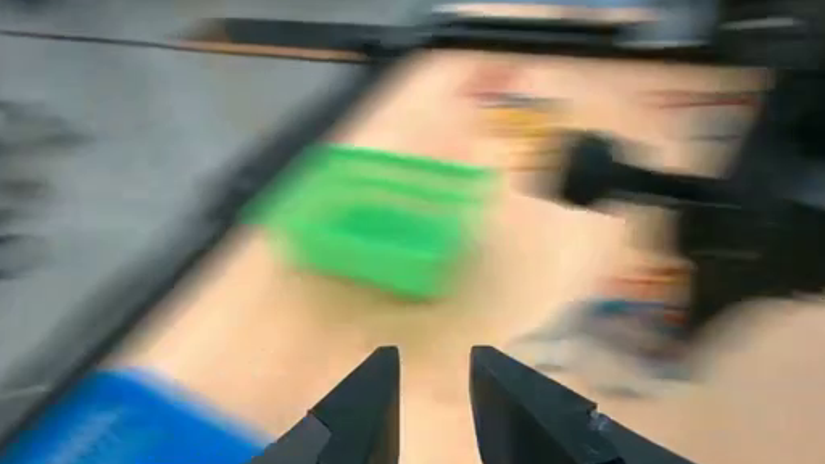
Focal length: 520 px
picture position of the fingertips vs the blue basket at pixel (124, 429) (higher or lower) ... higher
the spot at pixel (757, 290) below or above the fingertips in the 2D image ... above
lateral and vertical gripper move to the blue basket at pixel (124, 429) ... 170 mm to the left, 136 mm down
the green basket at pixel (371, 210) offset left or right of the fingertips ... 23 mm to the left
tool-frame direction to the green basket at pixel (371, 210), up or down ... down
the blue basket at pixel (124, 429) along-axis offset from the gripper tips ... 173 mm
